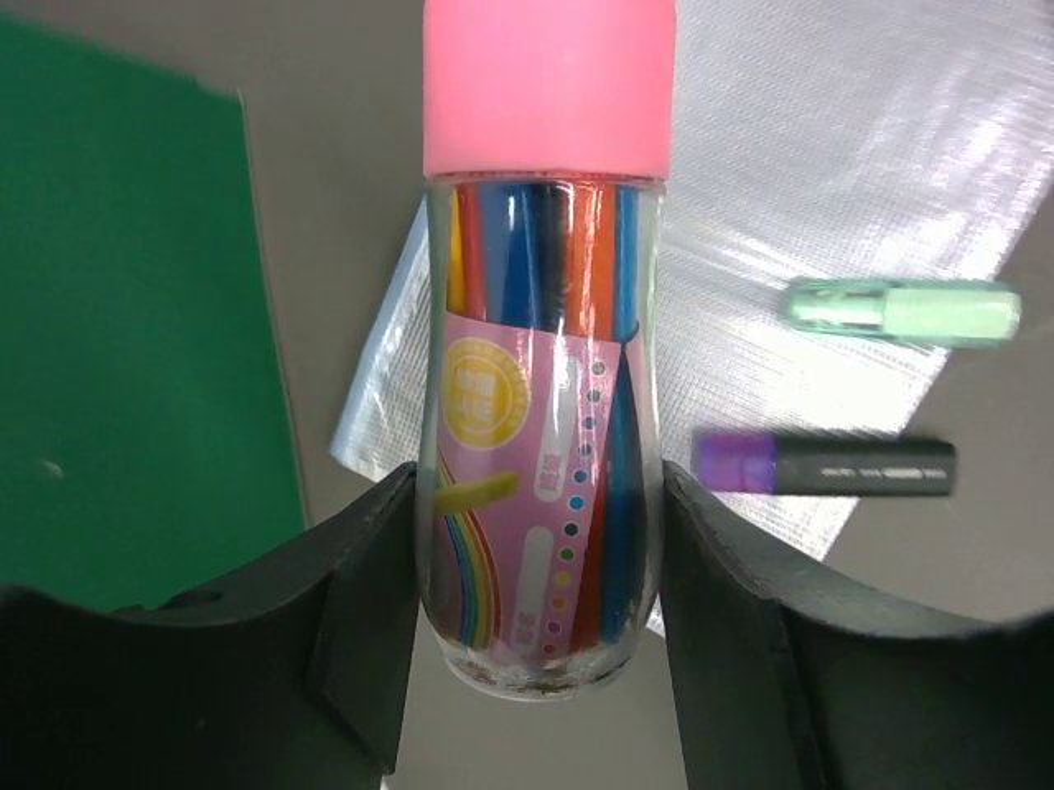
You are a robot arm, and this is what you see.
Depth to the green highlighter located at (901, 311), please. [cm] Leave out the unit.
25.8
Distance between the pink-capped glue stick located at (544, 379) and the purple marker located at (824, 466) please
[cm] Leave out the unit.
21.4
how wide the green highlighter located at (901, 311) is, in cm? Leave out the unit.
2.6
